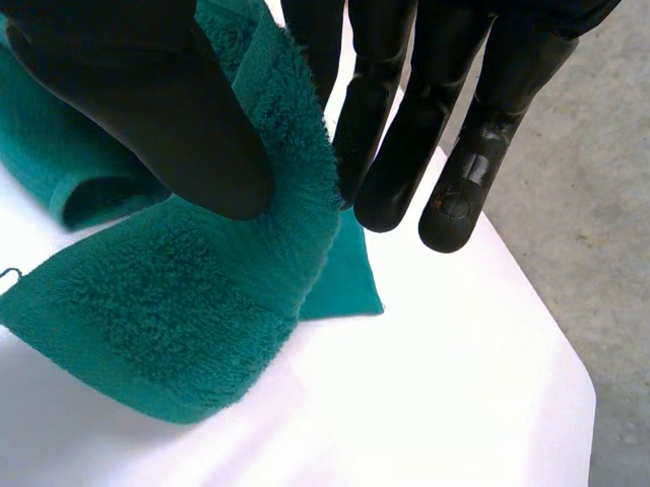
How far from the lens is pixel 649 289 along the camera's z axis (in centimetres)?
60.4

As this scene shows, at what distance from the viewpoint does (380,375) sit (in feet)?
1.292

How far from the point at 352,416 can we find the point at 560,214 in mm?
505

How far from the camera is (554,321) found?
68.8cm

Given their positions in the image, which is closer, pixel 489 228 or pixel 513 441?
pixel 513 441

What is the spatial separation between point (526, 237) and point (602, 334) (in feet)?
0.650

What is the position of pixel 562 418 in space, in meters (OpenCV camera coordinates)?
(0.335, 0.248, 0.551)

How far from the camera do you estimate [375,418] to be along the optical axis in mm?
364

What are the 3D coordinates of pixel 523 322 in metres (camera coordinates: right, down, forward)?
(0.315, 0.128, 0.620)

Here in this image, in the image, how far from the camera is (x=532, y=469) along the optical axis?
459mm

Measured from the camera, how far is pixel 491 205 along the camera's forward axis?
0.706 metres

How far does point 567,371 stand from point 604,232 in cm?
22.7

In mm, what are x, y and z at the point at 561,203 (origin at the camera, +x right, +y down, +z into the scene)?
(386, -59, 640)

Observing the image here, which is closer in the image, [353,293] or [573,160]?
[353,293]

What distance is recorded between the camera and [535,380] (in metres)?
0.555

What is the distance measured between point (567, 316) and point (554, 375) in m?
0.134

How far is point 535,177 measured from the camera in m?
0.651

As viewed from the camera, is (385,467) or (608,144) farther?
(608,144)

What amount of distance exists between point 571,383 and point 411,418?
0.383 m

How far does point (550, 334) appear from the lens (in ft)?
2.151

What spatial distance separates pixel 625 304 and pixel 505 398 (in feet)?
0.991
